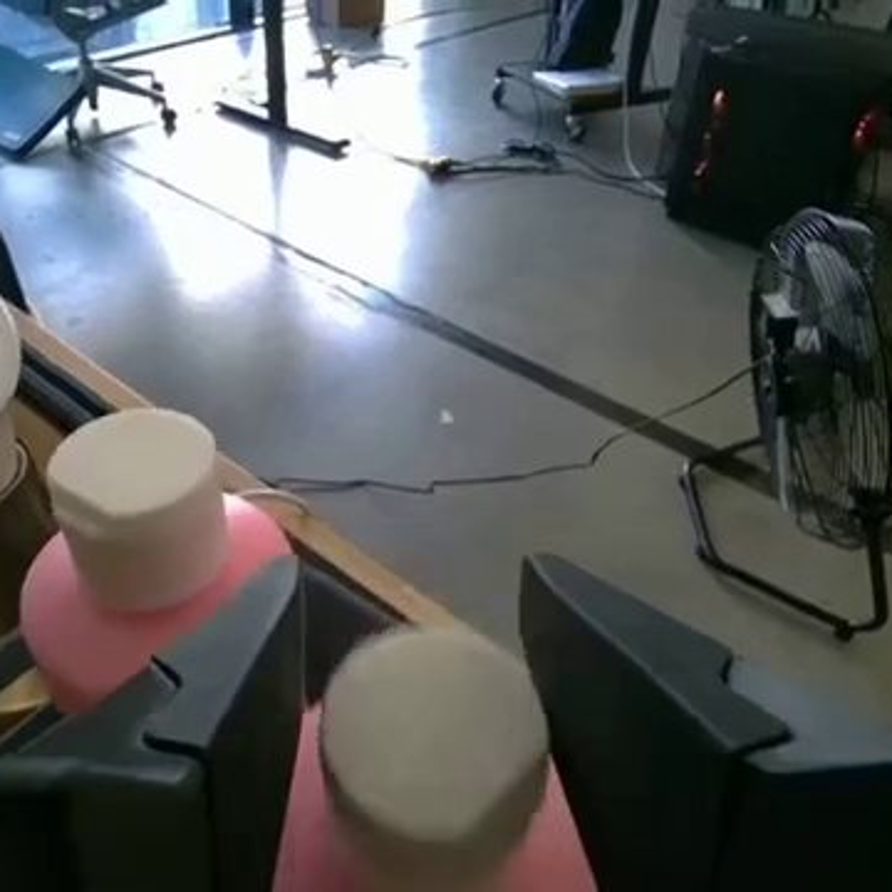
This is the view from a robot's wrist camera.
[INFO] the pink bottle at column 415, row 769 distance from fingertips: 3.4 cm
